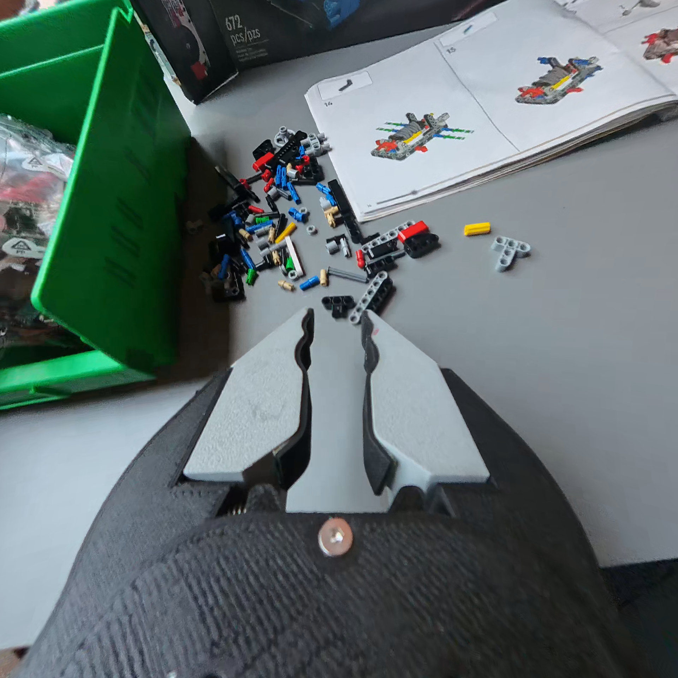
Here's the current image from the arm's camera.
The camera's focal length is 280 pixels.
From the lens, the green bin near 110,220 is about 16.6 cm away.
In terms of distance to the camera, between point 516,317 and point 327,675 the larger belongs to point 516,317.
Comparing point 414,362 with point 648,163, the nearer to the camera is point 414,362.
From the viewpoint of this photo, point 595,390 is 16.7 cm away.
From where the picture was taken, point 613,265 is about 19.1 cm away.
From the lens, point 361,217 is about 23.3 cm away.
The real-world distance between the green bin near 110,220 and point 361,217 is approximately 16.9 cm.
